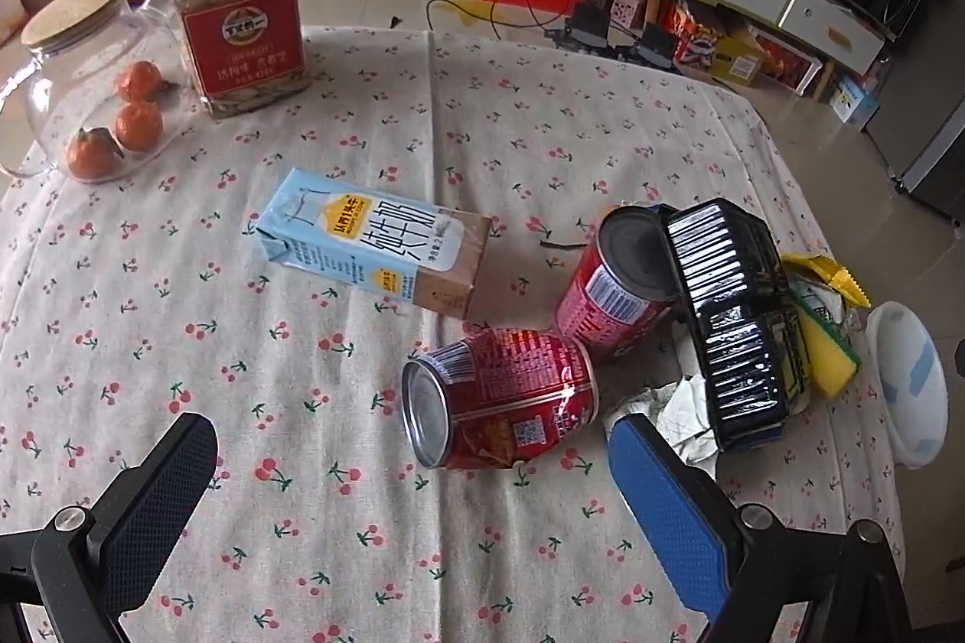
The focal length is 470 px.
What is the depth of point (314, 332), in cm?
23.6
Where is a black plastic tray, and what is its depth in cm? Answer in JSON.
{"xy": [733, 319], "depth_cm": 16.6}
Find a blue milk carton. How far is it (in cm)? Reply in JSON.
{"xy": [373, 242], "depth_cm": 22.1}
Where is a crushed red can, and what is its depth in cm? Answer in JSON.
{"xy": [500, 397], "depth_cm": 19.1}
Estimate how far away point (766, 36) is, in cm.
96.0
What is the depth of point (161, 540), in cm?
7.1
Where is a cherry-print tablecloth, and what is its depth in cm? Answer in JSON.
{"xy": [354, 533], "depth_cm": 19.0}
